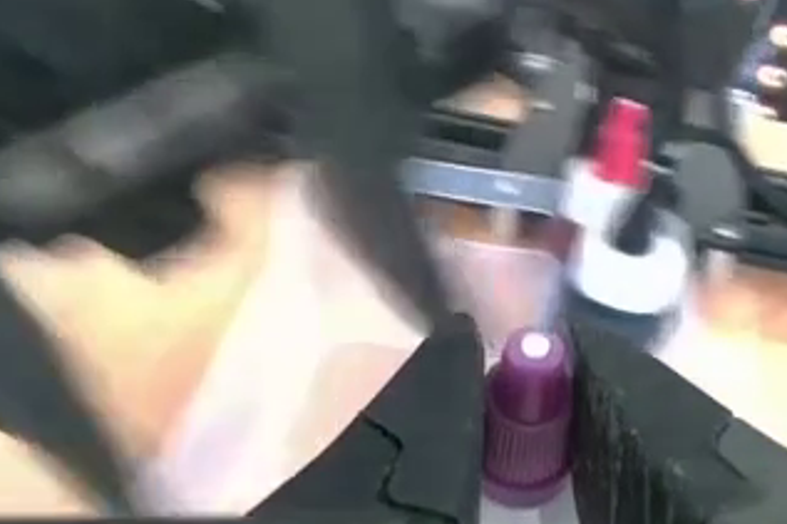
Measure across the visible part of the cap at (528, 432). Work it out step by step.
Real span ≈ 2.2 cm
Edge pixels: (528, 331), (528, 505)
Span in the image = 505 - 331 = 174 px
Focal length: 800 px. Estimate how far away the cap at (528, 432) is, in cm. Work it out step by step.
Depth = focal length * real span / span in the image = 800 * 2.2 / 174 = 10.1 cm
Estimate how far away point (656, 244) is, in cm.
23.1
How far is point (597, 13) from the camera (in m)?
0.364
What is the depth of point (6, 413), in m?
0.096
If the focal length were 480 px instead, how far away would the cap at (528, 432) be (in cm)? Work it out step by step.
Depth = focal length * real span / span in the image = 480 * 2.2 / 174 = 6.1 cm
